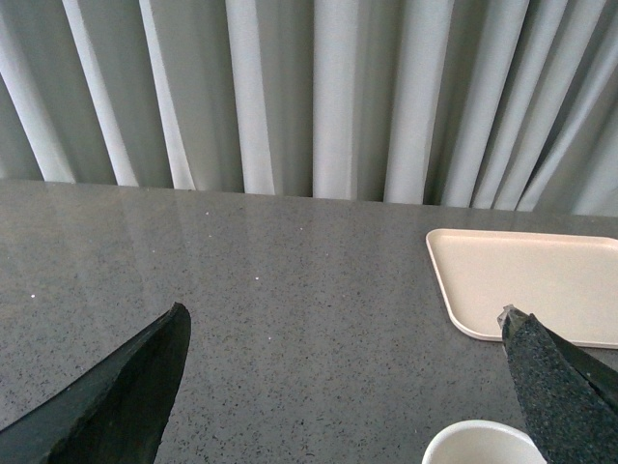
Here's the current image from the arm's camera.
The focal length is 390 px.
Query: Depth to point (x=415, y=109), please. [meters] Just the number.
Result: 0.595
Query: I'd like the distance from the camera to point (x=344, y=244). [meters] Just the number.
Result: 0.576
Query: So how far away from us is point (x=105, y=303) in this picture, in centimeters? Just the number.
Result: 45.3
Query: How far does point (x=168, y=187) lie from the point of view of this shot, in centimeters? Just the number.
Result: 76.4
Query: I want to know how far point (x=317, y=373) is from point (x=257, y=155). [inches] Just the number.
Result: 16.4
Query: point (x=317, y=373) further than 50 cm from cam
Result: no
